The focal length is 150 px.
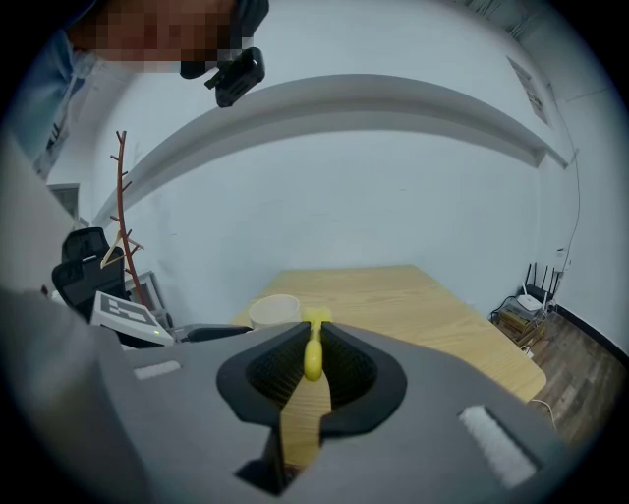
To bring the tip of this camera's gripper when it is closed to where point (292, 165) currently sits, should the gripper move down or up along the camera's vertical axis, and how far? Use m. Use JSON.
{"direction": "up", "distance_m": 0.407}

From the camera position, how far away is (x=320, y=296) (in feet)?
1.375

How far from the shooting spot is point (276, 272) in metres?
0.693

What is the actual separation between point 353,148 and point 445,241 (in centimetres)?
59.2

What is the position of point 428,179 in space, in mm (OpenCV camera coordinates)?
(484, -304, 516)

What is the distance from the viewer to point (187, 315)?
2.919ft

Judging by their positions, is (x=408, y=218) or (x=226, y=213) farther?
(x=226, y=213)

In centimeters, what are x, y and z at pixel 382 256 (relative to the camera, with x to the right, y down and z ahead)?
(29.4, 2.7, 61.8)

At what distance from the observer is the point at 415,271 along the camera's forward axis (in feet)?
1.713

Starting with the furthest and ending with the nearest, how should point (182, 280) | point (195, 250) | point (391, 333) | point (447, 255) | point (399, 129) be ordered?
point (182, 280)
point (195, 250)
point (447, 255)
point (399, 129)
point (391, 333)

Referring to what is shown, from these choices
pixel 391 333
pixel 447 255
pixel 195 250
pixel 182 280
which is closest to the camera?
pixel 391 333

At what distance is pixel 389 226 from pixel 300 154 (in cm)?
48.4

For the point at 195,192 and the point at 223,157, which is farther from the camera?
the point at 195,192

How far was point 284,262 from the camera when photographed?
2.218 feet

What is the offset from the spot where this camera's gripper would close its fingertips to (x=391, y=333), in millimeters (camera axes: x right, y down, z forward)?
(154, 107, 141)

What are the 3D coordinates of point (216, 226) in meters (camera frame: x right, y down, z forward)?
(-0.509, -0.120, 0.677)

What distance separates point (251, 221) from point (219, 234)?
0.205 m

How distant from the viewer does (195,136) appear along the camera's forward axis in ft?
1.719

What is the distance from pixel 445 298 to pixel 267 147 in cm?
84.5

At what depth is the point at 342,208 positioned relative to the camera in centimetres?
59.2

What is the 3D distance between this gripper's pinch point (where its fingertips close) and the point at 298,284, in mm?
414

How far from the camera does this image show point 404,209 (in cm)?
56.1

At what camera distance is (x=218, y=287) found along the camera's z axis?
769mm

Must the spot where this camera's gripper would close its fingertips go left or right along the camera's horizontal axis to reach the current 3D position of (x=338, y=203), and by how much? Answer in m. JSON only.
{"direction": "right", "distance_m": 0.100}

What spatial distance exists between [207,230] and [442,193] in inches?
45.81

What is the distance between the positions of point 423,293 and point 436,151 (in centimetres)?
62.0

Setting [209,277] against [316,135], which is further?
[209,277]
